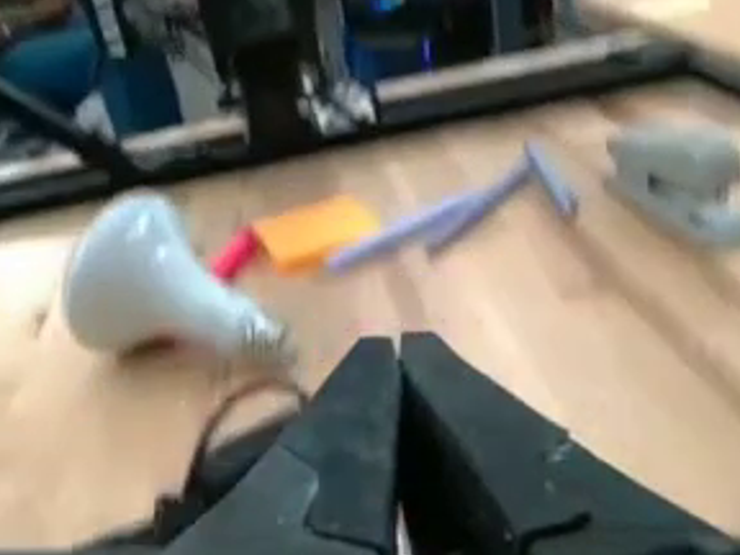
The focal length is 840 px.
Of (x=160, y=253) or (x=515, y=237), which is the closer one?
(x=160, y=253)

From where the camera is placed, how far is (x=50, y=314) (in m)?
0.530

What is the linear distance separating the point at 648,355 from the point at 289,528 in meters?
0.362

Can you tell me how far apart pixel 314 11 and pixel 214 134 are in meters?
0.262

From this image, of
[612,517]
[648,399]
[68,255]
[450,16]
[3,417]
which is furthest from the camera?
[450,16]

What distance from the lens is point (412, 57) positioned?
2.619 metres

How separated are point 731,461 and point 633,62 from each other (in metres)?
0.503

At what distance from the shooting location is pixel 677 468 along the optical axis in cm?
33.0

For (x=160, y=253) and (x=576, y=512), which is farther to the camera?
(x=160, y=253)

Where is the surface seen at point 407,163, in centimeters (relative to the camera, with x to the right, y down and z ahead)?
(2.8, -9.1, 66.8)

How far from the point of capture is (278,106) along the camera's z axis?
27.90 inches

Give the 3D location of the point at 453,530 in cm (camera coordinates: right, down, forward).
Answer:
(0.8, 2.4, 8.0)

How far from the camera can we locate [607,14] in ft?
3.532

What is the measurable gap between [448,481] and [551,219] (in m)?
0.477

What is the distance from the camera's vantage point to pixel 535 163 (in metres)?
0.606

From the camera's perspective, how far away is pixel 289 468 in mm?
70

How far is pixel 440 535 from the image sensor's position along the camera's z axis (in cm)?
8.4

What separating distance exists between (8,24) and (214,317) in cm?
239.4

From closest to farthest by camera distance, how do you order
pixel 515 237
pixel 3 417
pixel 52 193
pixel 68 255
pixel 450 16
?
pixel 3 417, pixel 515 237, pixel 68 255, pixel 52 193, pixel 450 16

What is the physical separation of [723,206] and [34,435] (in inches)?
15.57

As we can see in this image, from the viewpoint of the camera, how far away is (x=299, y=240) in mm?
552

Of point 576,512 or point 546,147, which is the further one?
point 546,147

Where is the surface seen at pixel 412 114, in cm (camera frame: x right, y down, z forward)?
(3.6, -14.3, 73.5)
